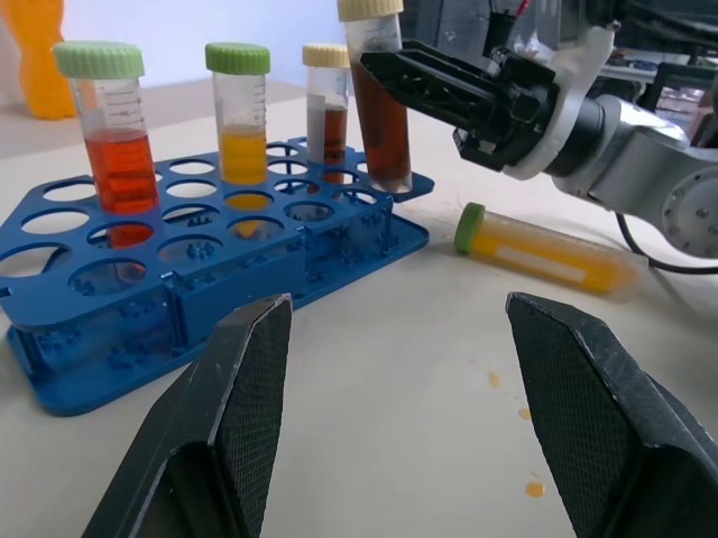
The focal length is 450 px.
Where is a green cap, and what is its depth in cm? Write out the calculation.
Position in the image: (469, 228)
Edge pixels: (458, 249), (477, 204)
Span in pixels = √((477 − 458)² + (249 − 204)²) = 49 px
Actual span ≈ 3.2 cm
Depth = focal length × actual span ÷ span in pixels = 450 × 3.2 ÷ 49 = 29.4 cm
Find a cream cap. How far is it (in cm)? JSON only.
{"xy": [325, 56], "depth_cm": 27.1}
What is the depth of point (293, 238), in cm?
21.7
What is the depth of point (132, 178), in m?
0.218
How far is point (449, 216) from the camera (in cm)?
36.1
